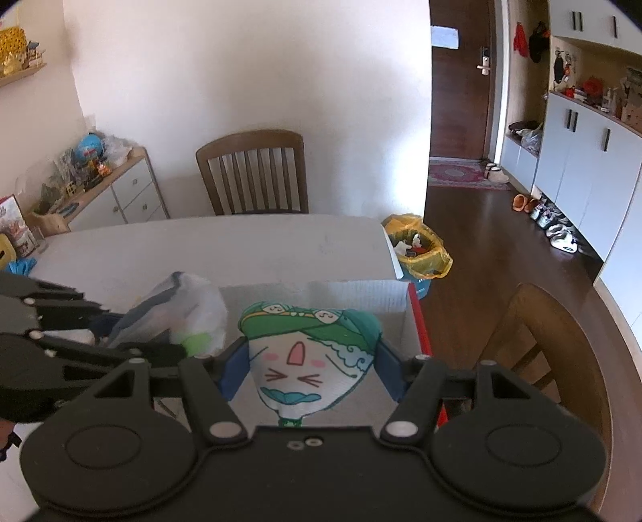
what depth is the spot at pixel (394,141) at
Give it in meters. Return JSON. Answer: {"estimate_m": 1.12}
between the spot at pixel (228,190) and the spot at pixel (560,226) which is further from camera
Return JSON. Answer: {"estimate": "spot at pixel (560,226)"}
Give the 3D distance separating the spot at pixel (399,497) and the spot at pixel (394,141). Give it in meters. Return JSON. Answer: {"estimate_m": 1.26}
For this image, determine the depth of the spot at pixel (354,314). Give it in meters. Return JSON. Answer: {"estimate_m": 0.15}
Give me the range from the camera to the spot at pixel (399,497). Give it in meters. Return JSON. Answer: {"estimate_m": 0.04}
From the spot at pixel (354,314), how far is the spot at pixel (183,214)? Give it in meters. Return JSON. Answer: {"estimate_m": 1.49}
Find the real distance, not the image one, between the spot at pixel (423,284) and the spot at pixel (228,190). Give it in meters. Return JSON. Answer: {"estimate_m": 0.94}
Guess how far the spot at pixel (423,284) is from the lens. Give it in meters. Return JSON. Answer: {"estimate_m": 1.26}
